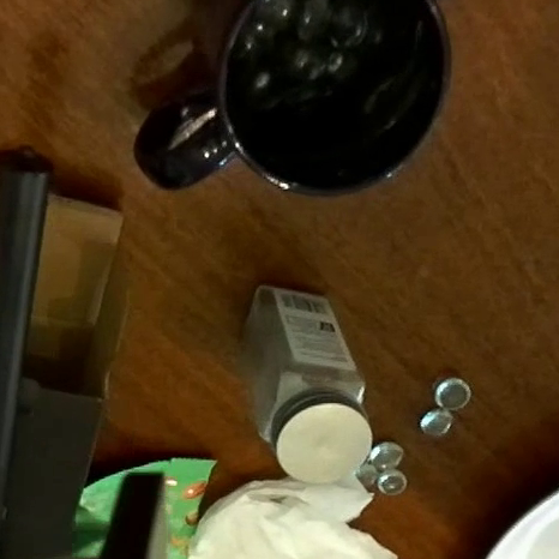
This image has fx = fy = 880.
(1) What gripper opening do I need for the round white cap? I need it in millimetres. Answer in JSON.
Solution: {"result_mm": 41}
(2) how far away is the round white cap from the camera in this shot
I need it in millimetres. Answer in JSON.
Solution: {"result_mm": 378}
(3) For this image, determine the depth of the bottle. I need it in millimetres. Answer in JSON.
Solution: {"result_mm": 387}
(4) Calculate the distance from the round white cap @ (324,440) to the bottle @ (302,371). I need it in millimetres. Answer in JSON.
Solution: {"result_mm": 33}
